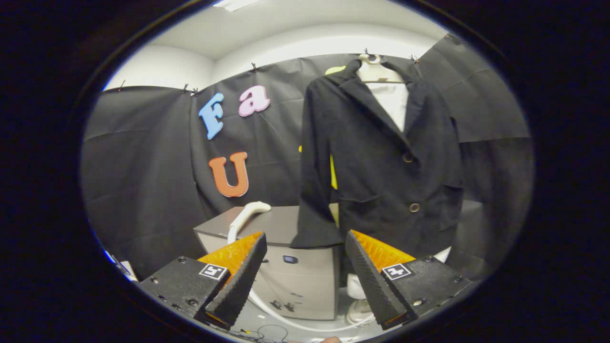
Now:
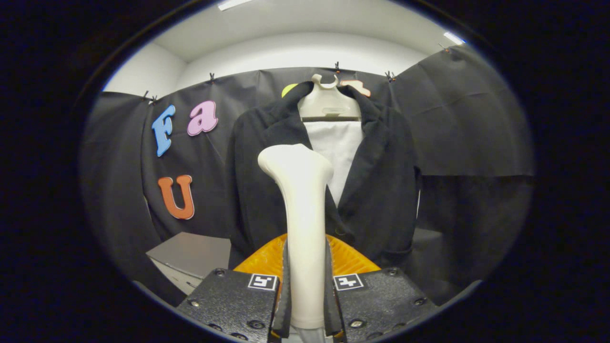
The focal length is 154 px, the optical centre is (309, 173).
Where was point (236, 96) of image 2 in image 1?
[283, 80]
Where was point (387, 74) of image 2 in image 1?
[411, 57]
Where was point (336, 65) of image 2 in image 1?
[365, 51]
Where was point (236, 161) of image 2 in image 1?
[318, 110]
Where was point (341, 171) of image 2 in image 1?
[400, 113]
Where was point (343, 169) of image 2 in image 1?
[400, 112]
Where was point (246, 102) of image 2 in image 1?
[294, 83]
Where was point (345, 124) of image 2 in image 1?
[393, 84]
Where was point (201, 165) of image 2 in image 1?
[256, 141]
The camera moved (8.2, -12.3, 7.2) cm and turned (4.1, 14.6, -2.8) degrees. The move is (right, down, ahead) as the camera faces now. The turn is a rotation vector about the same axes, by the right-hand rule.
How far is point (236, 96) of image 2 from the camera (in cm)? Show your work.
In image 1: (283, 80)
Lens distortion: too large to triangulate
Depth by eye ≈ 67.5 cm
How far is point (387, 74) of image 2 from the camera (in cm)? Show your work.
In image 1: (411, 57)
Lens distortion: too large to triangulate
Depth by eye ≈ 76.1 cm
